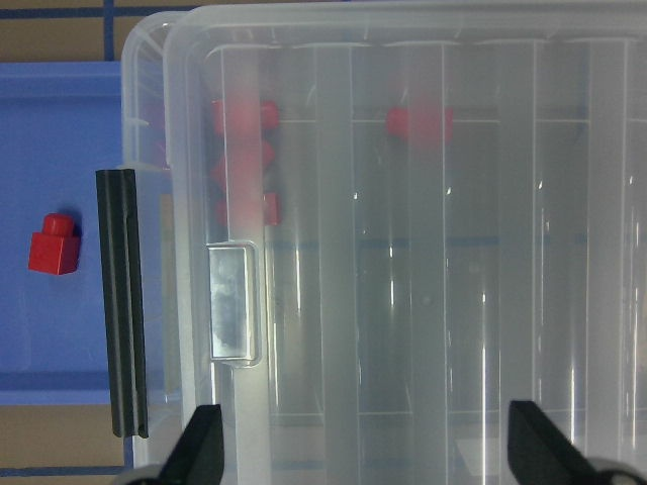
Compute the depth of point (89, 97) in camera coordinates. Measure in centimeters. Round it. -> Roughly 47 centimetres.
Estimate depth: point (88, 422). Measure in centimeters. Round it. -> I'd say 49 centimetres.
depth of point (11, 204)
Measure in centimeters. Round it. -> About 47 centimetres from the camera.
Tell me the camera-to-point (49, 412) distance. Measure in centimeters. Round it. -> Somewhere near 49 centimetres.
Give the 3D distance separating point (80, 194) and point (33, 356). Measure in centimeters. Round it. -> Around 18 centimetres, point to point.
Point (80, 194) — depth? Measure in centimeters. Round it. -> It's about 48 centimetres away.
